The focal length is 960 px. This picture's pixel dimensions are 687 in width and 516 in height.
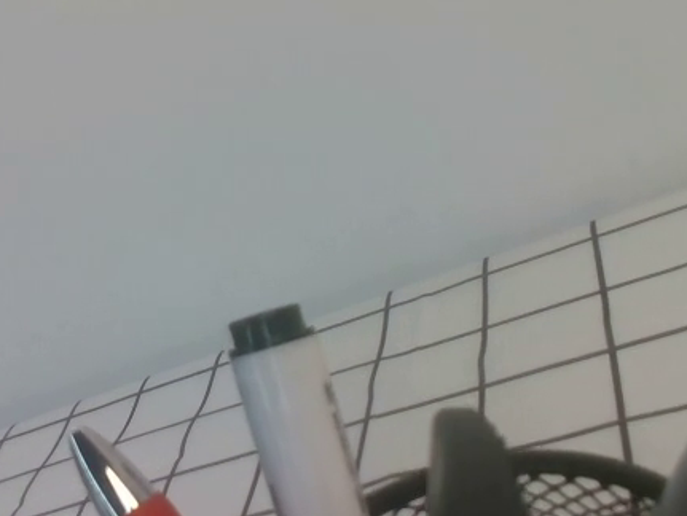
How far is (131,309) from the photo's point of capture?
0.50 m

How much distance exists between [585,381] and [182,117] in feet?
0.70

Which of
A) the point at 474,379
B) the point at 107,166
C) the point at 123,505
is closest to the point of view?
the point at 123,505

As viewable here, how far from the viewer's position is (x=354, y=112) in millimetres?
431

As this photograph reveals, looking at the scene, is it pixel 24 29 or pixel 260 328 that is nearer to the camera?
pixel 260 328

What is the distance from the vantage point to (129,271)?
0.49 meters

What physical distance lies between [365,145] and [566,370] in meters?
0.14

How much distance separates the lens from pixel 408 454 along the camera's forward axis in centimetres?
37.1

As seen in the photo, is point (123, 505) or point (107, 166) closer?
point (123, 505)

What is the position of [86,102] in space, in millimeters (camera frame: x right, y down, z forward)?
(-120, -73, 447)

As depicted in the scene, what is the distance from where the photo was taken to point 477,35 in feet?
1.33

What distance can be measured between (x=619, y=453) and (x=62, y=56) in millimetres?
292

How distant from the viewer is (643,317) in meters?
0.37

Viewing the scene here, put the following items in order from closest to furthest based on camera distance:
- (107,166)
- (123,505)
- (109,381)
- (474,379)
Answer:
(123,505) < (474,379) < (107,166) < (109,381)

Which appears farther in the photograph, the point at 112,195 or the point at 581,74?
the point at 112,195

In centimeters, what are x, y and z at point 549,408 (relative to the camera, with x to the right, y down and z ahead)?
(7.4, 5.5, 35.4)

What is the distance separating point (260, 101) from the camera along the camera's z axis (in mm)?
434

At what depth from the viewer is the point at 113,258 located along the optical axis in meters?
0.49

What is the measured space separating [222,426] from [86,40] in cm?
18.6

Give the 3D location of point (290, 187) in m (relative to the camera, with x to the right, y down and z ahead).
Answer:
(-0.025, -0.034, 0.454)

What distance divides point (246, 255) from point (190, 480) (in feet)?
0.39

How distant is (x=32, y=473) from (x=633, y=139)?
0.34 meters

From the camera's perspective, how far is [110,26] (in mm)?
427
